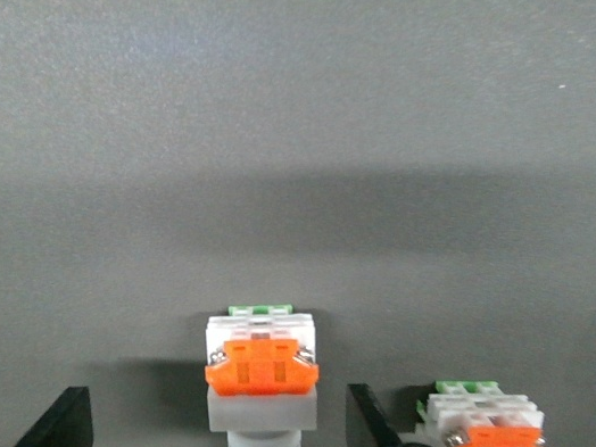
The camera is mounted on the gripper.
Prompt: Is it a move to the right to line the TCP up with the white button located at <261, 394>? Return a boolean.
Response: true

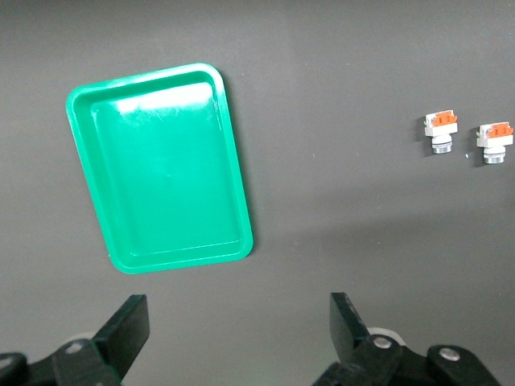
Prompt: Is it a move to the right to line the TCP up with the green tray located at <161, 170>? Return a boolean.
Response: false

